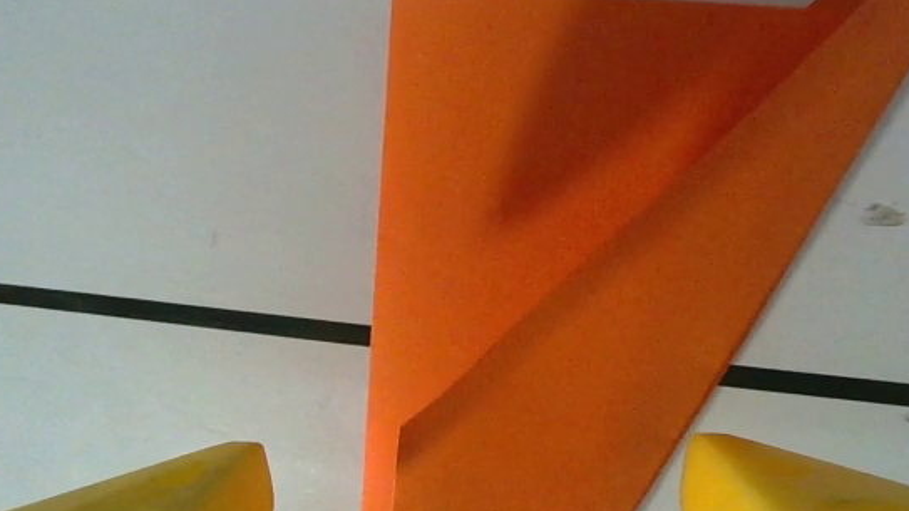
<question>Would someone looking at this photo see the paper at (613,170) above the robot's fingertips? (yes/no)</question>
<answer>Yes.</answer>
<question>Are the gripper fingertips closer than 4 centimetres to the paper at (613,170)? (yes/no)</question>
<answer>No.</answer>
